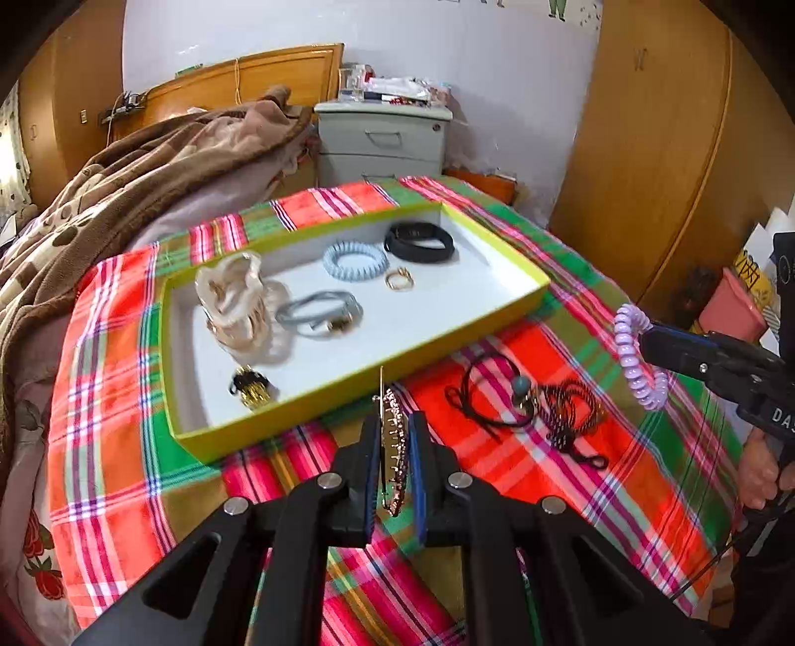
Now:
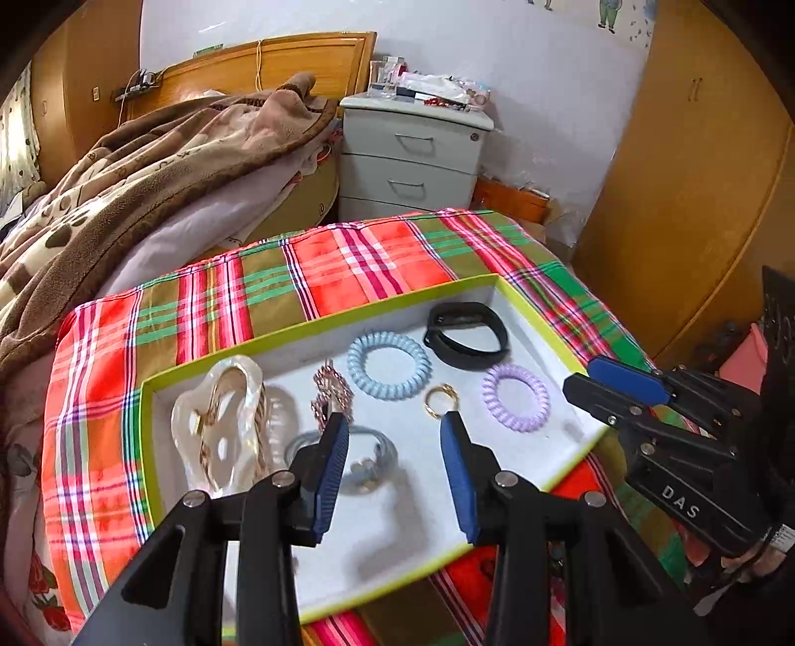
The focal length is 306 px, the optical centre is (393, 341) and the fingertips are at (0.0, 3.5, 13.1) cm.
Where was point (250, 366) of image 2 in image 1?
[253, 254]
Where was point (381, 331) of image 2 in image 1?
[349, 241]
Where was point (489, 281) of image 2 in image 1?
[436, 207]
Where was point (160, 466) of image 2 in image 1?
[173, 342]
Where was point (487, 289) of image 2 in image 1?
[435, 213]
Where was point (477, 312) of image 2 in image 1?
[427, 229]
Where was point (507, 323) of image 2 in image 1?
[453, 235]
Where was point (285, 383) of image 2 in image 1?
[277, 278]
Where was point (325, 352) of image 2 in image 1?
[306, 258]
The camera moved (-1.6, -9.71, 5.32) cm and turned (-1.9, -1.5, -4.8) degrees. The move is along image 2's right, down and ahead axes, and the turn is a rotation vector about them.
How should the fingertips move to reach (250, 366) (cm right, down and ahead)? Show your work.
Match in image 1: (253, 254)
Lens distortion: too large to triangulate
Depth ≈ 15.9 cm
Right of the camera ≈ -8.0 cm
Down from the camera ≈ 1.4 cm
From the fingertips = (right, down, depth) − fingertips = (-8.0, 1.4, 15.9) − (0.0, 3.5, 13.1) = (-8.0, -2.1, 2.8) cm
Between the fingers? no
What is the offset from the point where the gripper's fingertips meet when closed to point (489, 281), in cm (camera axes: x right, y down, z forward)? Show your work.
Match in image 1: (436, 207)
Lens distortion: too large to triangulate
Depth ≈ 24.0 cm
Right of the camera ≈ 7.9 cm
Down from the camera ≈ -5.0 cm
From the fingertips = (right, down, depth) − fingertips = (7.9, -5.0, 24.0) − (0.0, 3.5, 13.1) = (7.9, -8.5, 10.9) cm
Between the fingers? no
